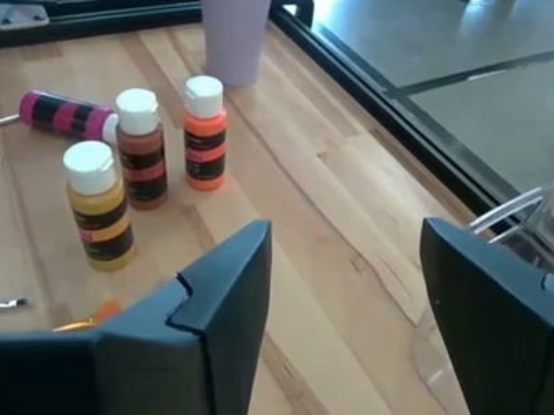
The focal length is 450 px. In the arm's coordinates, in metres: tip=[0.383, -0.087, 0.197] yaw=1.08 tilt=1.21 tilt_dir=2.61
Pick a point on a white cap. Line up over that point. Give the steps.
White cap: at (88, 161)
Spot straight below the gripper: below the picture
Offset right in the picture ≈ -0.134 m
Offset up in the picture ≈ 0.128 m
Picture right, in the arm's axes = (cos(yaw), sin(yaw)) = (cos(1.08), sin(1.08)) = (0.471, 0.882)
Picture up, in the arm's axes = (-sin(yaw), cos(yaw)) = (-0.882, 0.471)
Move = offset right × picture right + offset up × picture up = -0.134 × (0.471, 0.882) + 0.128 × (-0.882, 0.471) = (-0.176, -0.058) m
New position = tip + move = (0.383, -0.087) + (-0.176, -0.058) = (0.207, -0.145) m
Distance to move = √((-0.176)² + (-0.058)²) = 0.185 m
Lined up before moving (within 0.02 m)? 0.185 ≥ 0.02, so no
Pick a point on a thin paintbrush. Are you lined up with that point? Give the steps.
Thin paintbrush: at (0, 121)
Spot straight below the gripper: below the picture
Offset right in the picture ≈ -0.283 m
Offset up in the picture ≈ 0.262 m
Picture right, in the arm's axes = (cos(yaw), sin(yaw)) = (cos(1.08), sin(1.08)) = (0.471, 0.882)
Picture up, in the arm's axes = (-sin(yaw), cos(yaw)) = (-0.882, 0.471)
Move = offset right × picture right + offset up × picture up = -0.283 × (0.471, 0.882) + 0.262 × (-0.882, 0.471) = (-0.364, -0.126) m
New position = tip + move = (0.383, -0.087) + (-0.364, -0.126) = (0.019, -0.213) m
Distance to move = √((-0.364)² + (-0.126)²) = 0.385 m
Lined up (within 0.02 m)? 0.385 ≥ 0.02, so no
